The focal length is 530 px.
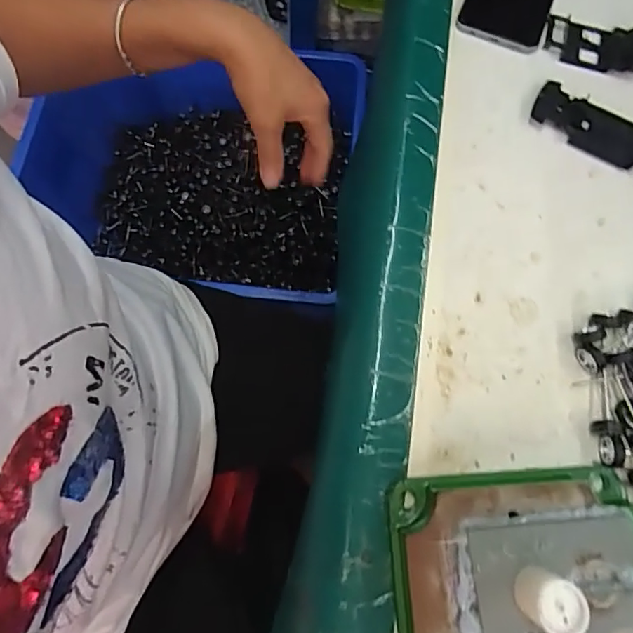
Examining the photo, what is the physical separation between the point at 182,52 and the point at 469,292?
0.270 metres

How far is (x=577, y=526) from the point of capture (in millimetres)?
321

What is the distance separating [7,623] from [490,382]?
0.950ft

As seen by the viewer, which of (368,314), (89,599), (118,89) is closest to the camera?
(89,599)

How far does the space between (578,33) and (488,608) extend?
440 mm

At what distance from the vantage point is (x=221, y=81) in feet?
3.282

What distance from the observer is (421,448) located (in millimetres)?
365

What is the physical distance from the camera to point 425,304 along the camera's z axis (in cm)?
38.1

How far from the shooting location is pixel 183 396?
0.469 metres

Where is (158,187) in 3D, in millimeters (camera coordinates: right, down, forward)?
(-359, -301, 1163)

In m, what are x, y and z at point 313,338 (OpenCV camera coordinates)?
(-0.004, 0.019, 0.655)

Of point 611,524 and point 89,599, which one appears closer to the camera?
point 611,524

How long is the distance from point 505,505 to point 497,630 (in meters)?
0.060

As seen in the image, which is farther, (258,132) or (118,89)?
(118,89)

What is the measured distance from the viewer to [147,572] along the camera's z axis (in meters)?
0.484

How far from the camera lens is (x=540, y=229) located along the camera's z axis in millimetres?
395

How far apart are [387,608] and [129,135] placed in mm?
1150

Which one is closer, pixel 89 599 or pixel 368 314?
pixel 89 599

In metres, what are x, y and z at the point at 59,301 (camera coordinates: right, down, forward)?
(-0.127, -0.011, 0.263)

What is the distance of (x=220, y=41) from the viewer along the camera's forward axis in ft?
1.101

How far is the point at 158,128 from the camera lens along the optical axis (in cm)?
115.5

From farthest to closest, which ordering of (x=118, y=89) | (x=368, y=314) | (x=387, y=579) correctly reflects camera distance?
1. (x=118, y=89)
2. (x=368, y=314)
3. (x=387, y=579)

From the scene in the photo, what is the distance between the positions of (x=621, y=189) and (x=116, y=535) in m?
0.445
